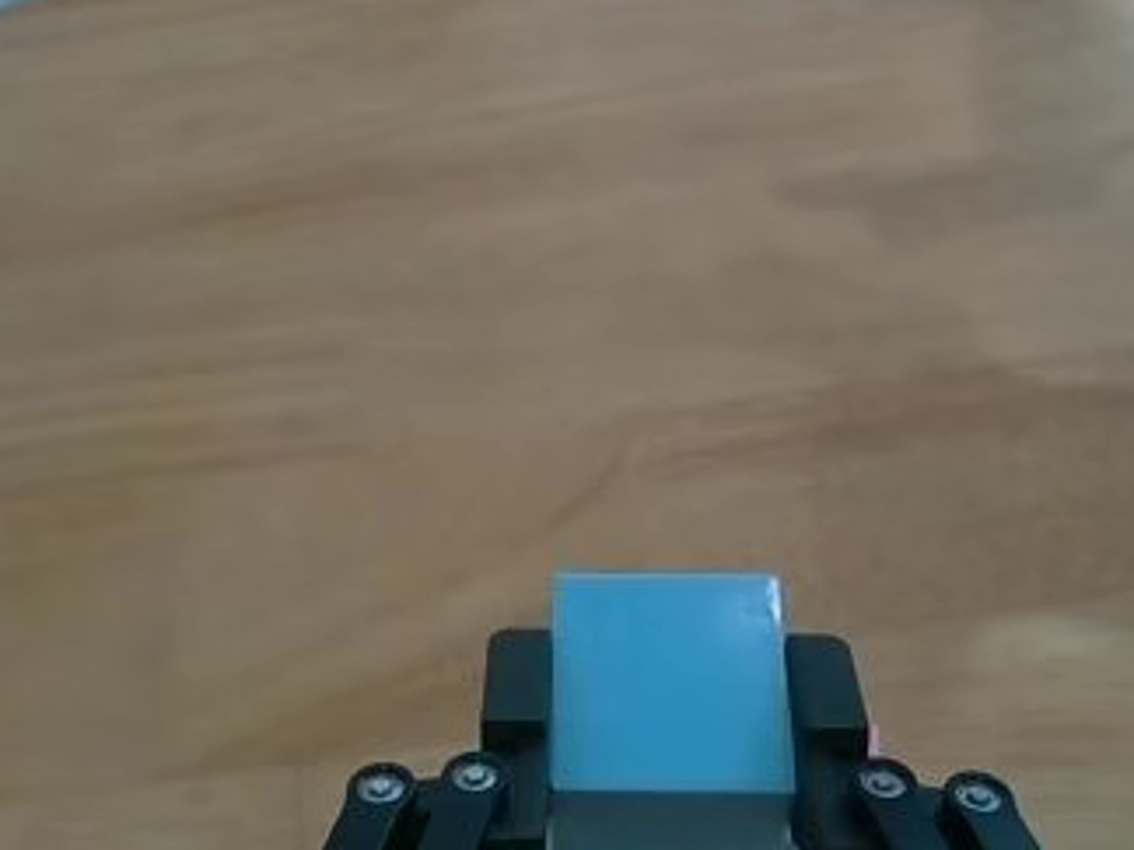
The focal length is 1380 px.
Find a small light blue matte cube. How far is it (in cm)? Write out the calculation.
Position in the image: (673, 729)
Opposite edges: (554, 739), (789, 739)
Size in pixels = 789 − 554 = 235 px
Real size ≈ 2.8 cm
Distance = focal length × real size / size in pixels = 1380 × 2.8 / 235 = 16.4 cm
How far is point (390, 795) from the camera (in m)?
0.146
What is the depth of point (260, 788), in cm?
27.8
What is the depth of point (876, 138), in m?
0.374
